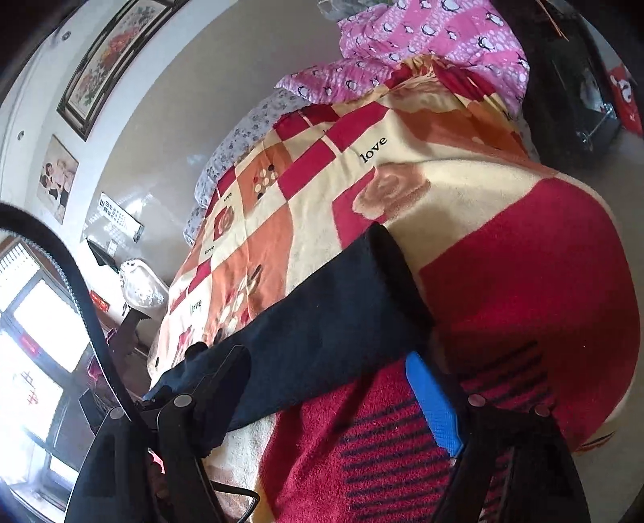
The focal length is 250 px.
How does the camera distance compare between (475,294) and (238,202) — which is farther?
(238,202)

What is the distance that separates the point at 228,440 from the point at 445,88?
27.77 inches

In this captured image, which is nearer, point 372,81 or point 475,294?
point 475,294

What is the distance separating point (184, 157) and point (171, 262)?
0.820 metres

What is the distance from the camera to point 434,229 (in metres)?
0.162

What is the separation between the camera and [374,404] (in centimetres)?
12.4

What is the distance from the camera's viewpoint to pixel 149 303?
1617 millimetres

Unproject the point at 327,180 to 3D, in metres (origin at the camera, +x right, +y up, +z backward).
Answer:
(0.008, 0.180, -0.401)

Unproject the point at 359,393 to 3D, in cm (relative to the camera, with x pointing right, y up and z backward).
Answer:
(2.1, -6.3, -13.4)

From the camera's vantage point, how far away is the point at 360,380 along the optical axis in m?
0.138

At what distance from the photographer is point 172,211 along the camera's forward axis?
4.812 ft

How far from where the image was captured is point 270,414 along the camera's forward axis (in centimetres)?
16.9

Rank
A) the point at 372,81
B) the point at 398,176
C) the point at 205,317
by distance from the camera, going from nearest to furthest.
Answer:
the point at 398,176 → the point at 205,317 → the point at 372,81

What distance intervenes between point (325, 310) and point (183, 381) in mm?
268

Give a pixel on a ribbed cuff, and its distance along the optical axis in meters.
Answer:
[397,274], 0.149 meters

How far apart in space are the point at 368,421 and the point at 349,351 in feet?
0.139

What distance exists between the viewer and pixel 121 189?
1.302m

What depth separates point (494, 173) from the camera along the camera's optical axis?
132 millimetres
